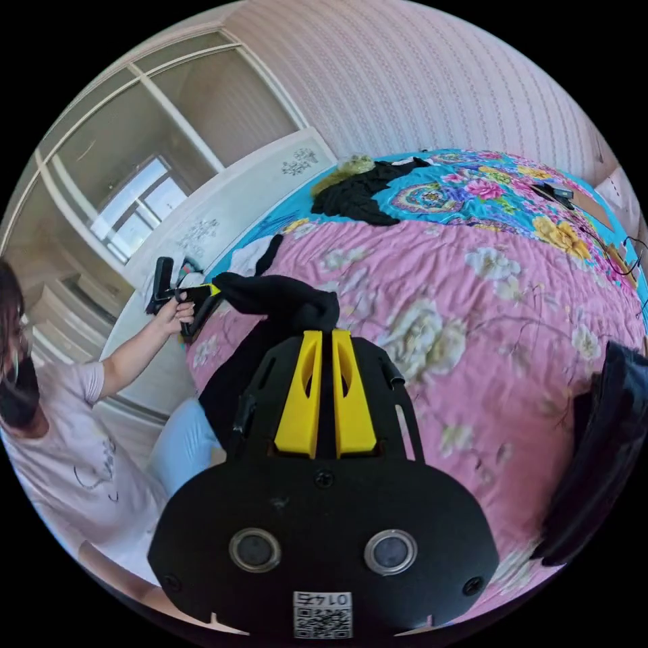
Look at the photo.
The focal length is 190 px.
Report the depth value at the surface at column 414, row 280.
around 43.7 centimeters
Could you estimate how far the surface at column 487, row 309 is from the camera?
around 31.0 centimeters
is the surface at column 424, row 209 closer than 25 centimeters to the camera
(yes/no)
no
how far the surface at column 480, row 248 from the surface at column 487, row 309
around 20.6 centimeters
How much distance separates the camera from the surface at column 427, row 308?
around 38.6 centimeters
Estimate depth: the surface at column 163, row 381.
around 136.9 centimeters
